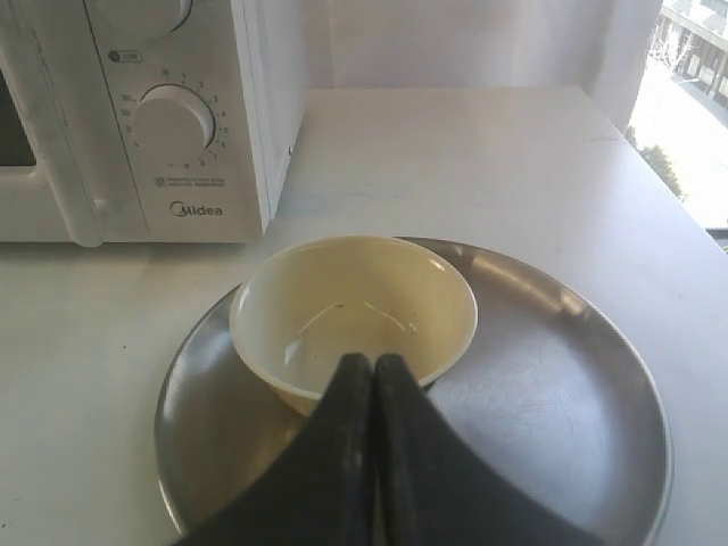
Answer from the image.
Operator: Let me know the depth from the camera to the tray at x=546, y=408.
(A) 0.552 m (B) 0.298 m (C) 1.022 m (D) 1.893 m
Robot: B
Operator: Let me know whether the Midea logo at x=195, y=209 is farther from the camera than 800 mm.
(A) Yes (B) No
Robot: B
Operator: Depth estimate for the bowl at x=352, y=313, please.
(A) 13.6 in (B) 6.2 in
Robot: A
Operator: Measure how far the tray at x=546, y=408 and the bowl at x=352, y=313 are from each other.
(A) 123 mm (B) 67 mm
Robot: A
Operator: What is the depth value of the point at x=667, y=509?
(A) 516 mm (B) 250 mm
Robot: B
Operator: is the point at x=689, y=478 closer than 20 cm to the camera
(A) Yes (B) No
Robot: B
